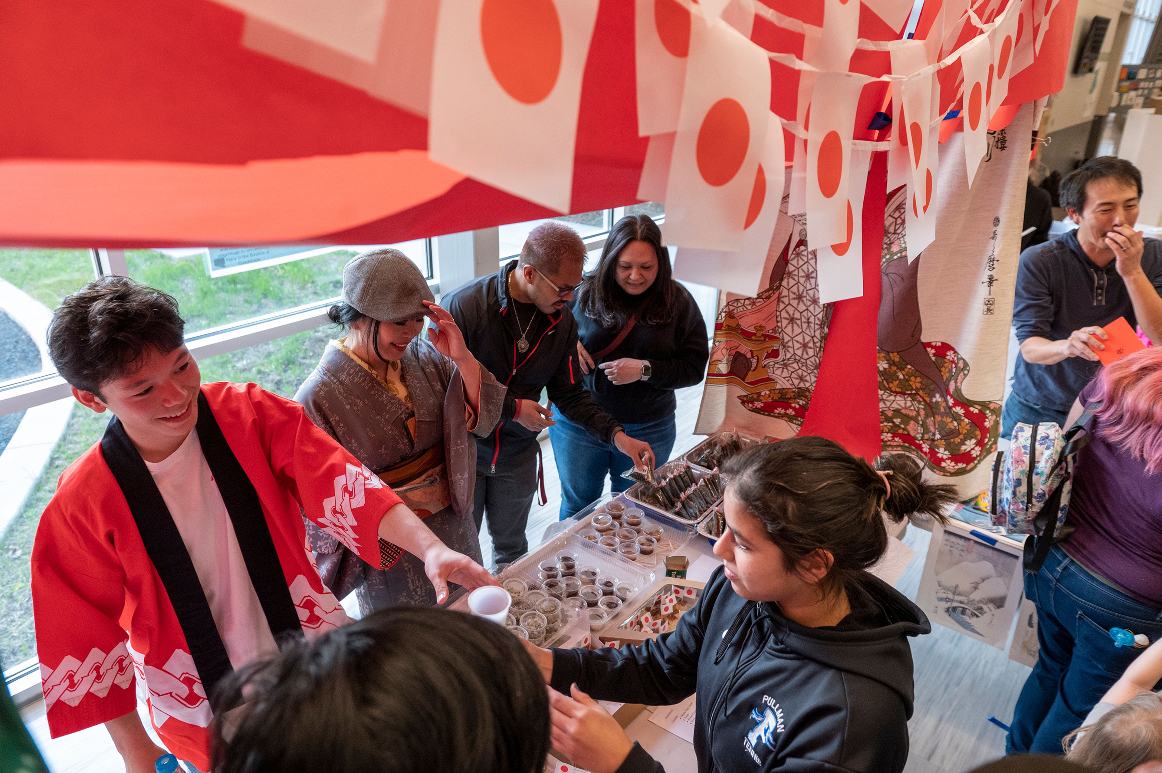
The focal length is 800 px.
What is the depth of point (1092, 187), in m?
2.37
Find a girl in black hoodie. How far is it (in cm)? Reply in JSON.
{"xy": [773, 629], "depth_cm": 124.0}
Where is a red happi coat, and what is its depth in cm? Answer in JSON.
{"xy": [130, 595], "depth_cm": 132.3}
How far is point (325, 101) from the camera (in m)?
0.68
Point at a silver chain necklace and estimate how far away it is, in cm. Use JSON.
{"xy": [522, 341], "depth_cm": 214.6}
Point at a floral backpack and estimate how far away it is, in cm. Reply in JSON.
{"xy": [1037, 482], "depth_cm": 177.3}
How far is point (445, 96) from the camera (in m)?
0.68
